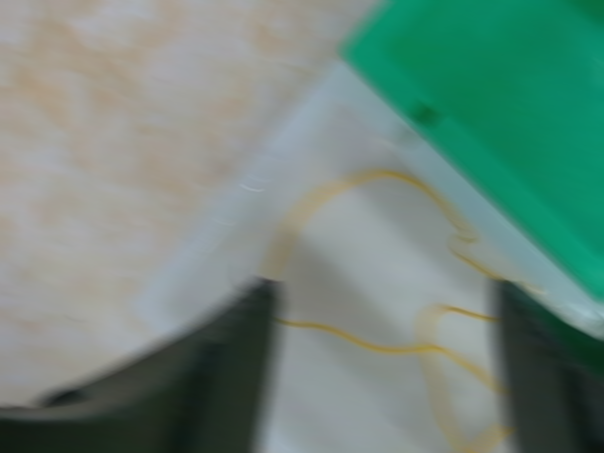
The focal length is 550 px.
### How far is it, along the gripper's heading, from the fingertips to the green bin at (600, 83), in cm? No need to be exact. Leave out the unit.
12

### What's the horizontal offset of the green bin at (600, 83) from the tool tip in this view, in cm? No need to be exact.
right: 10

